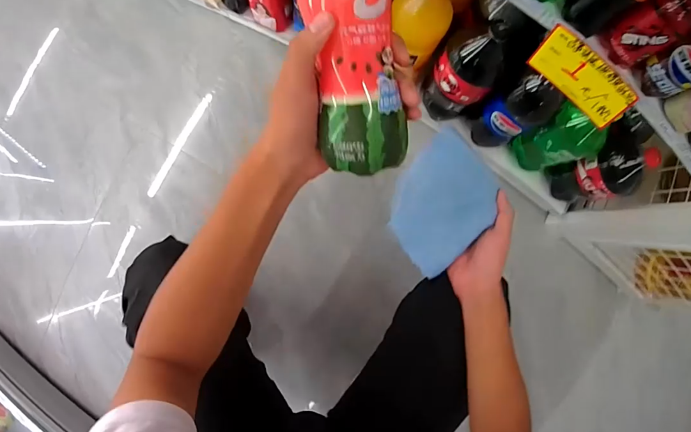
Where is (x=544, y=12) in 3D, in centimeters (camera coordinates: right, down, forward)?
(24.6, -23.6, 37.6)

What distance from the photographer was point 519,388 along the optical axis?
433 millimetres

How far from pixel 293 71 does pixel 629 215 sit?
79.5cm

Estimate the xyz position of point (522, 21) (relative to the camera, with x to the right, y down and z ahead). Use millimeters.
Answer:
(313, -324, 562)

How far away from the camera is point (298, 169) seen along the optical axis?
30.7 cm

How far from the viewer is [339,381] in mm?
902

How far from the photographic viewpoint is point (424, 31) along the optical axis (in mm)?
557

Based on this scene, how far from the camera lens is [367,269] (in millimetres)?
907

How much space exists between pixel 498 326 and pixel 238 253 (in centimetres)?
32.5

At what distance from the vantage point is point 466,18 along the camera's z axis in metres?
0.56

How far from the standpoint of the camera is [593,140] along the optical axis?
1.773ft

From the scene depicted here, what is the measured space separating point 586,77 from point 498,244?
0.800 ft

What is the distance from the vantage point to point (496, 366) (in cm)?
43.8

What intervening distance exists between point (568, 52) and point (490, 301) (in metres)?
0.32

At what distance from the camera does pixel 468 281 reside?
46.7 cm

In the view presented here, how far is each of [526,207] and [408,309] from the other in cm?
45.9

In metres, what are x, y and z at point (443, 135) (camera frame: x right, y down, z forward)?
(0.127, -0.101, 0.484)
